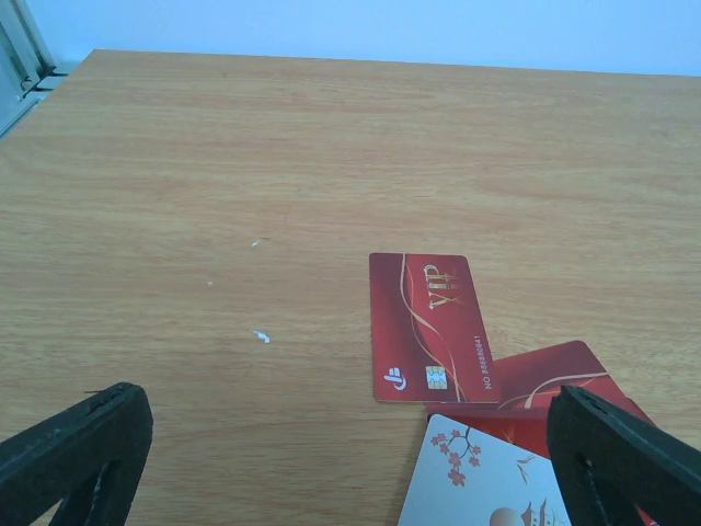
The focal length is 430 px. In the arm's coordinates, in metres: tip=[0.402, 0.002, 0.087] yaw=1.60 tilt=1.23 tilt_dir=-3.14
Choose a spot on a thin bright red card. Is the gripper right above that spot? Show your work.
Thin bright red card: pixel (432, 356)
Spot straight below the gripper: (337, 510)
Offset right in the image ≈ 0.041 m
Offset up in the image ≈ 0.064 m
Image right, in the arm's axes = (cos(yaw), sin(yaw)) = (cos(1.60), sin(1.60)) = (-0.029, 1.000)
Image up, in the arm's axes = (-sin(yaw), cos(yaw)) = (-1.000, -0.029)
Move = offset right * image right + offset up * image up = 0.041 * (-0.029, 1.000) + 0.064 * (-1.000, -0.029) = (-0.065, 0.039) m
New position = tip + move = (0.402, 0.002) + (-0.065, 0.039) = (0.337, 0.041) m
Distance to move = sqrt((-0.065)^2 + 0.039^2) = 0.076 m
Lined up (within 0.02 m)? 0.076 >= 0.02, so no
